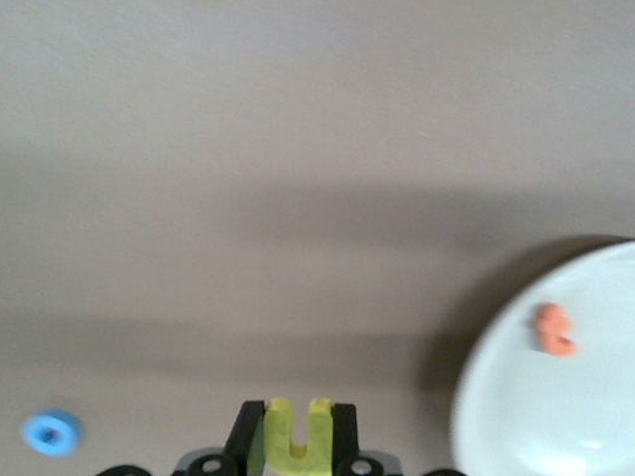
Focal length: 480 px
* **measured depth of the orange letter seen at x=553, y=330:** 0.26 m
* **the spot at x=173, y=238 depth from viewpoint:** 0.24 m
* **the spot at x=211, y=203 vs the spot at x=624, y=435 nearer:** the spot at x=211, y=203
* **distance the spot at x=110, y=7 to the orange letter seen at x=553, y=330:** 0.28 m
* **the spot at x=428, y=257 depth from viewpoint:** 0.25 m
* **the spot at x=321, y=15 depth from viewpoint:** 0.22 m
